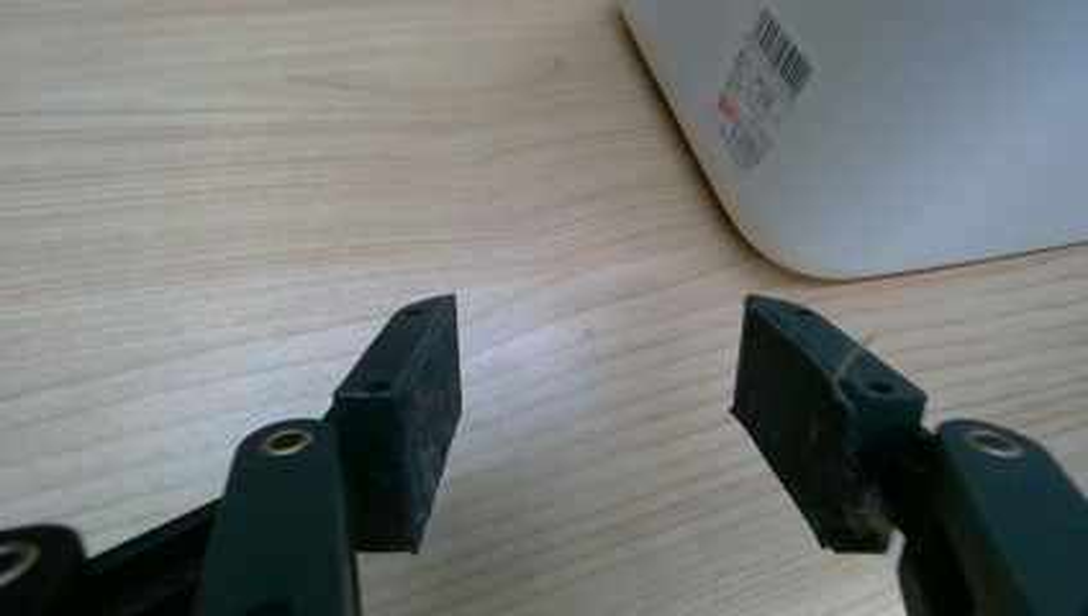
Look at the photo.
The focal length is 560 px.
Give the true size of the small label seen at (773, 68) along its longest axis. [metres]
It's about 0.034 m long.
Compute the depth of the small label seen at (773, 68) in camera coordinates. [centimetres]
Looks like 13.7 cm.
